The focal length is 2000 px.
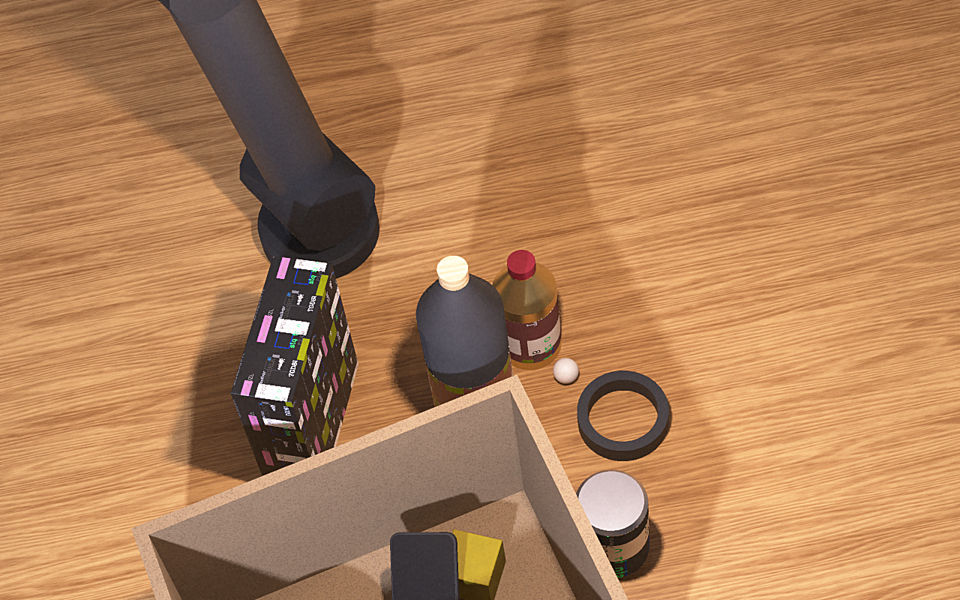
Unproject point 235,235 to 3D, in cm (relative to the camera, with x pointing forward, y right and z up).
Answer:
(234.5, -28.8, 7.6)

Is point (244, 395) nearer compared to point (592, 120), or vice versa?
point (244, 395)

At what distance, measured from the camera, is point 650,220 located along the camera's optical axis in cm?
230.8

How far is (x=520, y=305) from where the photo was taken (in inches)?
83.18

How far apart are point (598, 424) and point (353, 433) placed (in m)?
0.268

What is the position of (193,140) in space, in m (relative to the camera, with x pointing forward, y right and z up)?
(2.425, -0.348, 0.194)

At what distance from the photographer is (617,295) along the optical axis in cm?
225.7

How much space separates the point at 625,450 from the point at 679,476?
6.4cm

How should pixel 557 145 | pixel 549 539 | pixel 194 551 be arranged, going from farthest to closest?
pixel 557 145 → pixel 549 539 → pixel 194 551

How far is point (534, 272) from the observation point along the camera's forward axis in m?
2.097

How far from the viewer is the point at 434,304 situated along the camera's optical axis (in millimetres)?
1953

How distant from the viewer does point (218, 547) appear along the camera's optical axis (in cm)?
197.2

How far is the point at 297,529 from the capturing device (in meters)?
2.007

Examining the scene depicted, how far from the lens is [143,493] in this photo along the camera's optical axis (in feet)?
7.130

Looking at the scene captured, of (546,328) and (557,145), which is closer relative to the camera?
(546,328)

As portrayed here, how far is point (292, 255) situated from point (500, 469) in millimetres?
387

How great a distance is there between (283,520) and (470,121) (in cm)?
63.5
